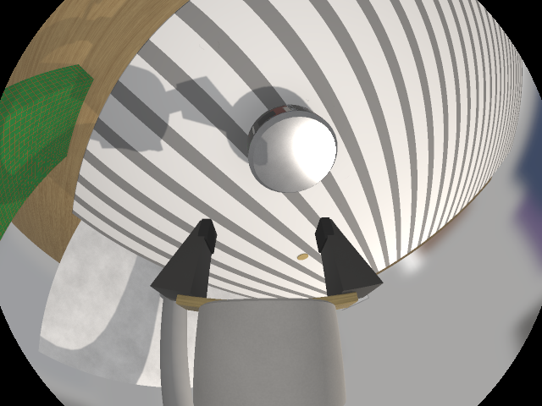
The straight-line distance between the gripper tips and pixel (363,244) is 13.0 in.
In the left-right direction, the can at (290,149) is displaced from the claw by 0.9 in right.
The axial distance from the jaws to the coin at (302,256) is 3.4 in.
The lateral shift required before the jaws line up with the coin at (302,256) is 2.7 in right.
Relative to the gripper, pixel (231,85) is on the left.
Only counting the approach direction, the can at (290,149) is forward of the fingertip plane by 2.3 in.
The along-axis distance from the fingertips to pixel (257,40) works out to 3.7 in.
